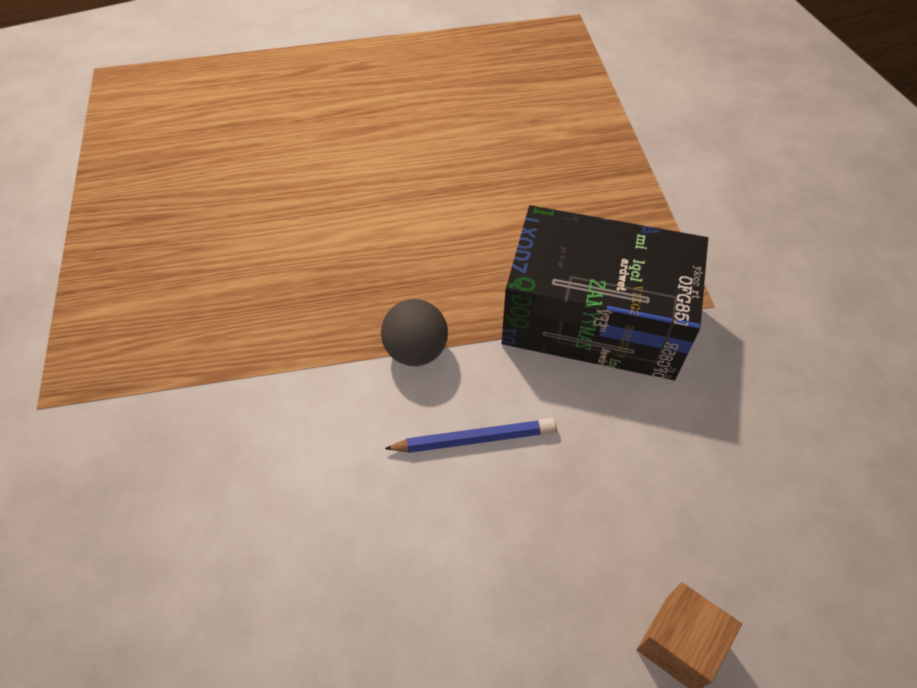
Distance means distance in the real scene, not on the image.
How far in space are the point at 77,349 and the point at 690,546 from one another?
407 millimetres

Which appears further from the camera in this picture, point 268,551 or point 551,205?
point 551,205

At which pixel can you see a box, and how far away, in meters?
(605,292), 0.423 meters

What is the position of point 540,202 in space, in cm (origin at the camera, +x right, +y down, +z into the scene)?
(6.3, -10.9, 54.7)

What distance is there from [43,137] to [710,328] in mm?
551

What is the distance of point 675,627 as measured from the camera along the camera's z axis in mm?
347

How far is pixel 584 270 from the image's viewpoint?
0.432 m

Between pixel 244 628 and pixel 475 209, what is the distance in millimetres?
328

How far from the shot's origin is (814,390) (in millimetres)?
456

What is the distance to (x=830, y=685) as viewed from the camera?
0.362 metres

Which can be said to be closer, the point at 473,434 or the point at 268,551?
the point at 268,551

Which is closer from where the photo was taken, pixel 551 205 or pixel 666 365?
pixel 666 365

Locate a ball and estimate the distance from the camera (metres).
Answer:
(414, 332), 0.435 metres

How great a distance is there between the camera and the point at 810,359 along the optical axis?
46.8 cm

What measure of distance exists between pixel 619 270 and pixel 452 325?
0.119 metres

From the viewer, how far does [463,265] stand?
51.4 cm

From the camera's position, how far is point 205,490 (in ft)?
1.386

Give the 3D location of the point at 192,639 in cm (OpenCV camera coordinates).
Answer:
(-14.0, 15.6, 37.7)

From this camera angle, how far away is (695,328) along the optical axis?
0.410 meters
